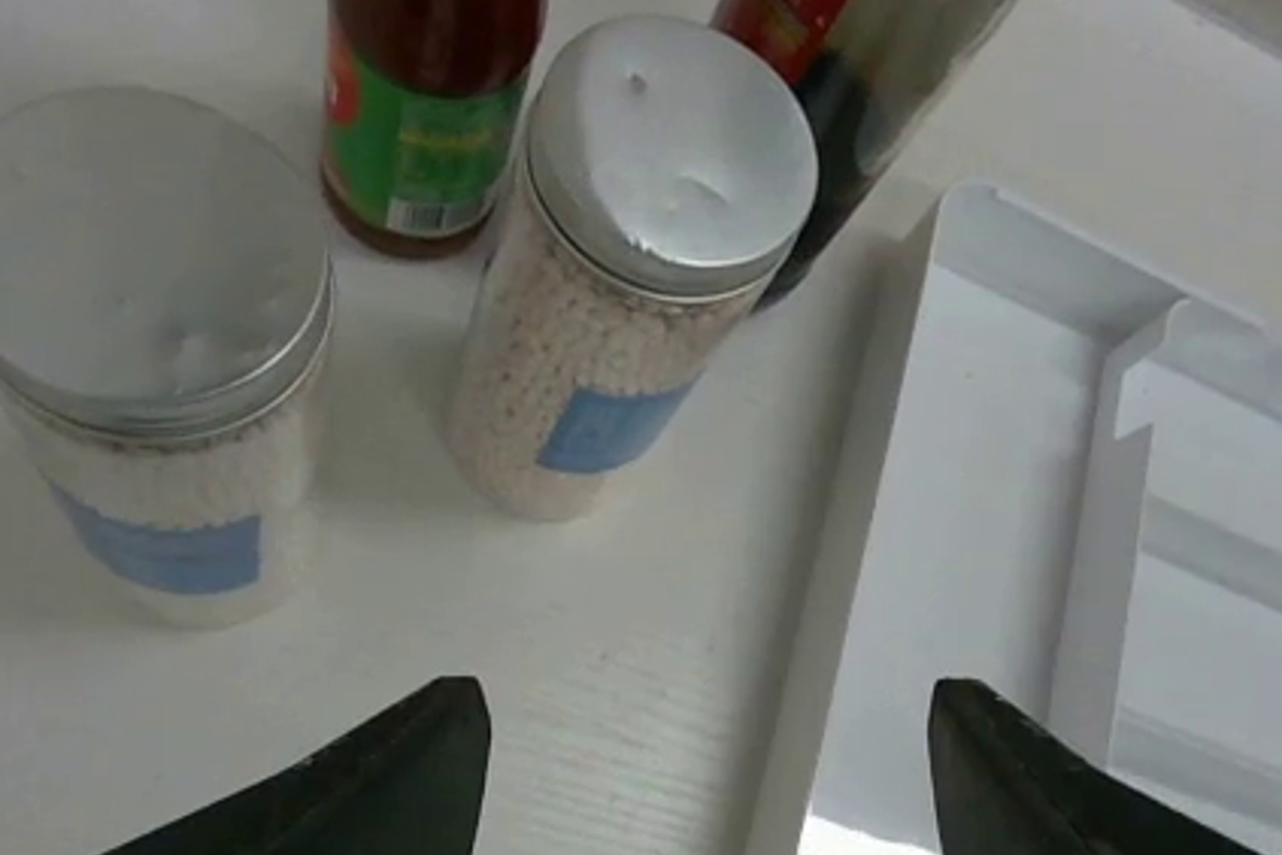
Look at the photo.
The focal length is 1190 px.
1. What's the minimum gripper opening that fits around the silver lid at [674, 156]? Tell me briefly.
5.6 centimetres
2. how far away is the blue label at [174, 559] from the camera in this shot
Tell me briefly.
It's 25.4 centimetres away.
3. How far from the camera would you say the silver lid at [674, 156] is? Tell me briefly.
22.9 centimetres, roughly.
